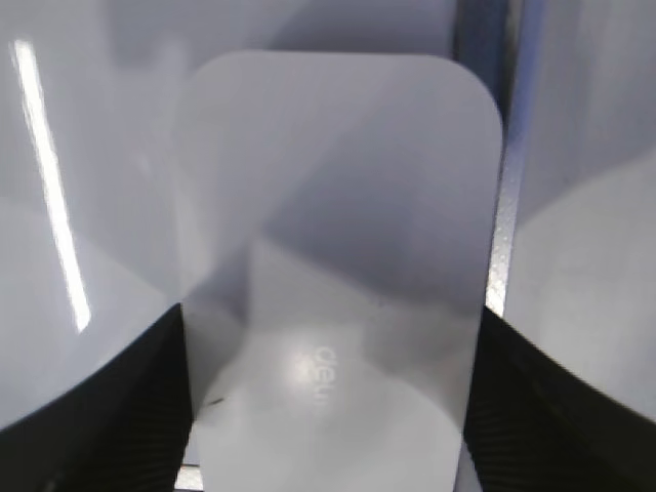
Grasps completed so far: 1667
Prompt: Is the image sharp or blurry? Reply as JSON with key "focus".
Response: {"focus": "blurry"}

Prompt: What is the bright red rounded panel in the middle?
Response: It's grey-white, not red.

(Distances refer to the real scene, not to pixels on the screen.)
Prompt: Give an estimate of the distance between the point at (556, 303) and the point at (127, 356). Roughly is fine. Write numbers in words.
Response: Four inches.

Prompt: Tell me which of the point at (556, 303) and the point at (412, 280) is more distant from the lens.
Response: The point at (556, 303).

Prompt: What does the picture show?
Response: A blurry close-up of a pale, glossy rounded rectangular object with small faint lettering, between dark gripper fingers, in front of grey-white surfaces.

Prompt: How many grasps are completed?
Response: 1667 grasps

